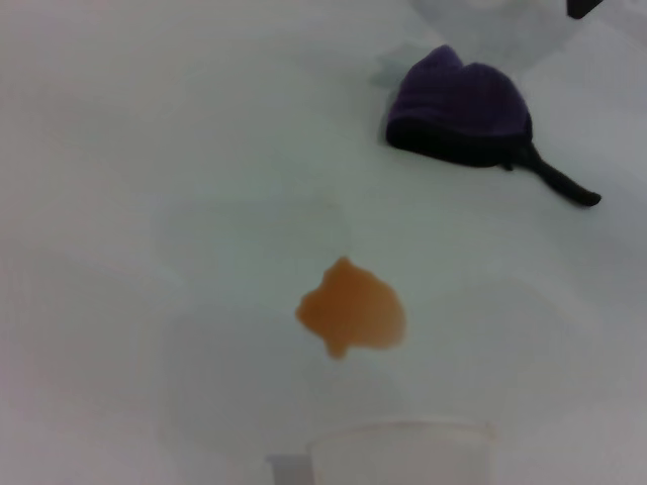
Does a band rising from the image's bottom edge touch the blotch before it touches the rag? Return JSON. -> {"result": "yes"}
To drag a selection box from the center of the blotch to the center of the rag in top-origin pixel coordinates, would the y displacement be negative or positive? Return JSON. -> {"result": "negative"}
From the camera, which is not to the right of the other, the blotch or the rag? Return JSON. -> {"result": "the blotch"}
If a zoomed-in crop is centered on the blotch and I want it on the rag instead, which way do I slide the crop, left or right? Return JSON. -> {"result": "right"}
